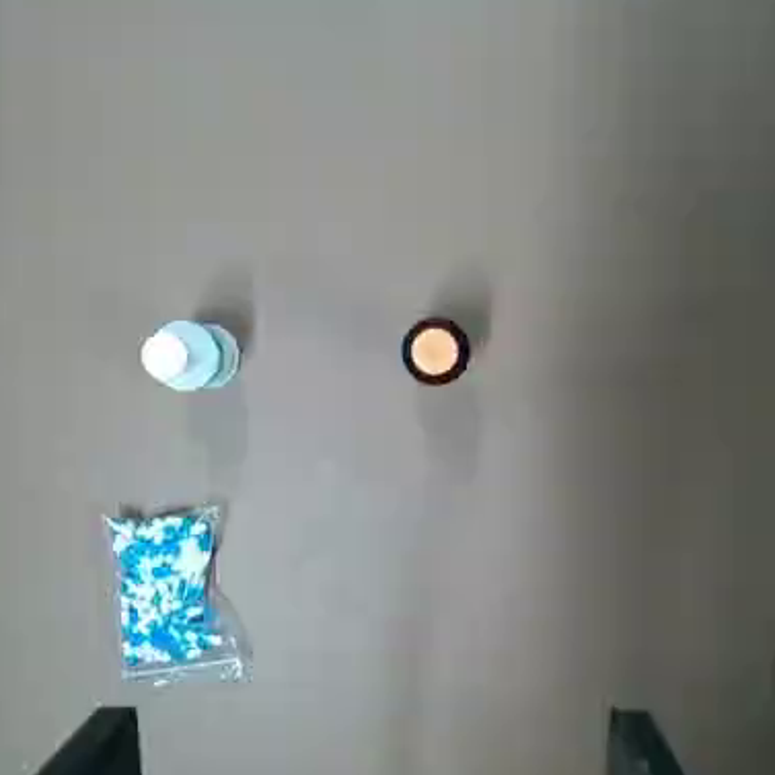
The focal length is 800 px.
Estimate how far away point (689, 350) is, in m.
0.585
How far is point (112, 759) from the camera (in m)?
0.129
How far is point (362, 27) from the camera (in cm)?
56.4
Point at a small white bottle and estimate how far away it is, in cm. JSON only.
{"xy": [186, 354], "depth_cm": 50.3}
